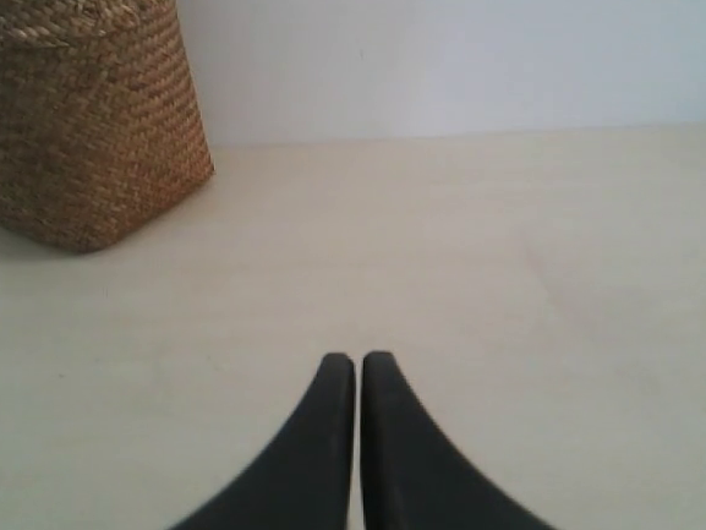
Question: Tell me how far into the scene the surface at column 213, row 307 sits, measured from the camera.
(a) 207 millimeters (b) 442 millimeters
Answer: (b) 442 millimeters

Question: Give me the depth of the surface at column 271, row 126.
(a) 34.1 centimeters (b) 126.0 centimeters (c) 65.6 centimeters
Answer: (c) 65.6 centimeters

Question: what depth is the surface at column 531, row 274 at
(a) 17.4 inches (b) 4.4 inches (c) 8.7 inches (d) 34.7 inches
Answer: (a) 17.4 inches

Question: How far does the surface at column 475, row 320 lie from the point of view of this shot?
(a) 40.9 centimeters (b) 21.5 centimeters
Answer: (a) 40.9 centimeters

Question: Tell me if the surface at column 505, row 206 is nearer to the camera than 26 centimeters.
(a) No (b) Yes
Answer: (a) No

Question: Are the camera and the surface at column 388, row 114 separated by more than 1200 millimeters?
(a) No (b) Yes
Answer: (a) No

